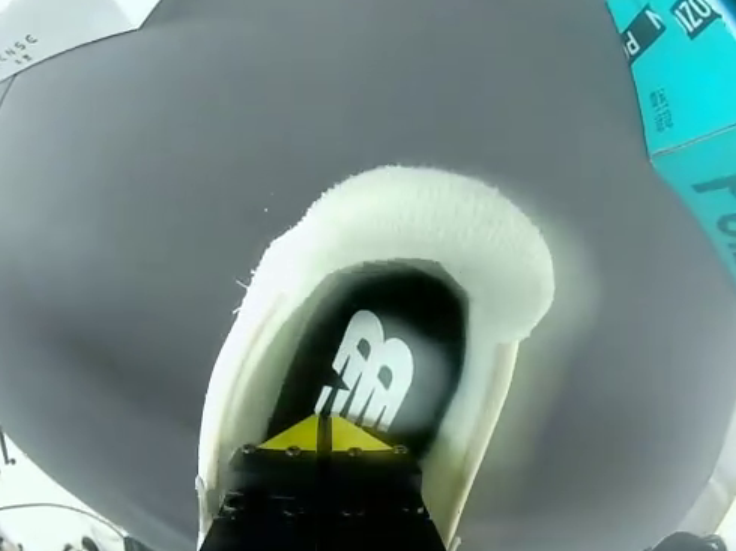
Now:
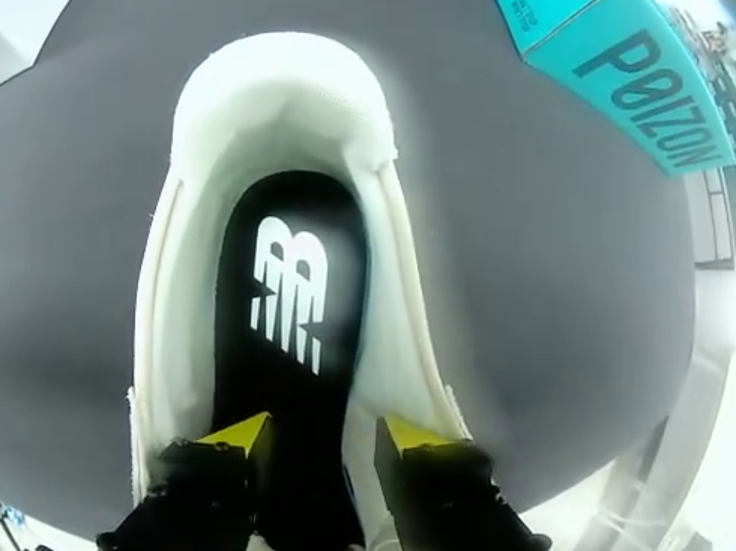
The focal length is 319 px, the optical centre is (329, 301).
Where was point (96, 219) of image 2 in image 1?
[175, 227]
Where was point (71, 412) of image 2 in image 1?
[106, 401]
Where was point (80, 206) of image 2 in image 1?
[159, 206]
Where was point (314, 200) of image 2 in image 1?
[420, 309]
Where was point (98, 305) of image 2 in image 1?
[159, 317]
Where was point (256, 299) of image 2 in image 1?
[327, 387]
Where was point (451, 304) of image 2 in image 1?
[510, 414]
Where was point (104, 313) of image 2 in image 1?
[164, 326]
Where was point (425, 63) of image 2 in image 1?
[560, 146]
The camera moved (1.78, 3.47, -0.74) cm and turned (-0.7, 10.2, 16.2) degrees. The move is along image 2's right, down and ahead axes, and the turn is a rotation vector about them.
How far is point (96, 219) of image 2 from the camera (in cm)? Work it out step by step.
Same point in image 1: (175, 227)
Lens distortion: too large to triangulate
Estimated depth ≈ 14.5 cm
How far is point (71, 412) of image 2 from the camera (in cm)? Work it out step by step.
Same point in image 1: (106, 401)
Lens distortion: too large to triangulate
Estimated depth ≈ 14.7 cm
